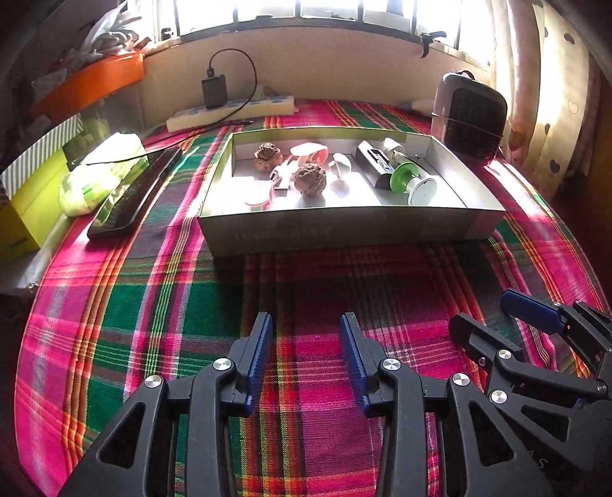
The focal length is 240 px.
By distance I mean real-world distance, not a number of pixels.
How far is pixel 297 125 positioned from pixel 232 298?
0.299 metres

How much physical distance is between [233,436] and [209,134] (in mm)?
398

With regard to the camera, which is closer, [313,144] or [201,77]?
[313,144]

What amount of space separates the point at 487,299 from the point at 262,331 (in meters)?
0.158

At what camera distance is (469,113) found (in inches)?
8.46

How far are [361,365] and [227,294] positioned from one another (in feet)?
0.311

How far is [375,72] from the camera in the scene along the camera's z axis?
16.16 inches

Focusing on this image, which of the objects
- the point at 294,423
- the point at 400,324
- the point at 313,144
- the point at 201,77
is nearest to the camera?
the point at 294,423

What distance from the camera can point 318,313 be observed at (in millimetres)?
133

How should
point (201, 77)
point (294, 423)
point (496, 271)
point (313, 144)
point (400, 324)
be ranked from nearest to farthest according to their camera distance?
1. point (294, 423)
2. point (400, 324)
3. point (496, 271)
4. point (313, 144)
5. point (201, 77)

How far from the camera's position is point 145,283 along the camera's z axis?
144mm

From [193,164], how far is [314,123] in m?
0.206

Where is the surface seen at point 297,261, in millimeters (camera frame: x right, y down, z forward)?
(-6, 1, 156)

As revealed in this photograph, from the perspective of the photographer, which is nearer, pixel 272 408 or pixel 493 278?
pixel 272 408

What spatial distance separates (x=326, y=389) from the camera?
0.106 metres

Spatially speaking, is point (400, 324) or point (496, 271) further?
point (496, 271)

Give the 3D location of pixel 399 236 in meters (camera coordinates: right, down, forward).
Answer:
(0.068, -0.017, 0.160)

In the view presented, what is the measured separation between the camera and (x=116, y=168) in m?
0.221

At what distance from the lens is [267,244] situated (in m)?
0.152

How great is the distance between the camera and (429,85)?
0.418 meters

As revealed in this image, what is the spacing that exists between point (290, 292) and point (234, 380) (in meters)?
0.075

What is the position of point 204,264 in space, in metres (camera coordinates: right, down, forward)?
(-0.071, 0.003, 0.155)

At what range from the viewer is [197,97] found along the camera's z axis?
16.46 inches
